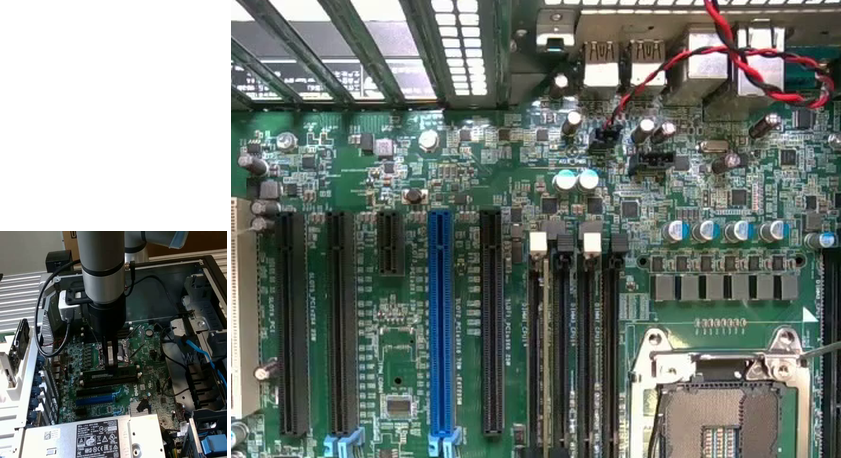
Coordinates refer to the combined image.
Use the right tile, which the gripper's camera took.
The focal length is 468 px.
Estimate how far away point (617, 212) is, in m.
0.194
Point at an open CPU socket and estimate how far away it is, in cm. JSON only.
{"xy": [720, 443], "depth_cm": 19.5}
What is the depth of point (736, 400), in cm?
19.5
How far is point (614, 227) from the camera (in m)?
0.195
